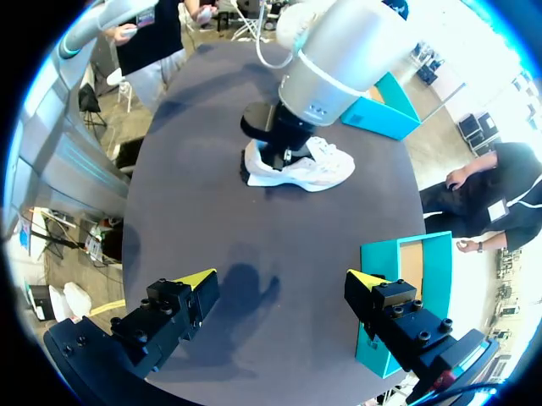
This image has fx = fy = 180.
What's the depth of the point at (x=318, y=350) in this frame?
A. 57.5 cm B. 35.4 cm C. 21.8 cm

B

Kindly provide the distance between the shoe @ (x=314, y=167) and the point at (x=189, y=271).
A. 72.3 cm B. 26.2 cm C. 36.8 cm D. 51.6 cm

C

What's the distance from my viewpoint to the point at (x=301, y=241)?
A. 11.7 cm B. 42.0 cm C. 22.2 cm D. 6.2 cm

B

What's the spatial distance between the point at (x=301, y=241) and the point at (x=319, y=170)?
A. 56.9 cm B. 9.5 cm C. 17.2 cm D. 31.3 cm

C

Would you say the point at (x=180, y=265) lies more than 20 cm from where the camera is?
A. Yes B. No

A

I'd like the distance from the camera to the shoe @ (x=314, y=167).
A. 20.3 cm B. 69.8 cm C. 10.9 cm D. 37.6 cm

D

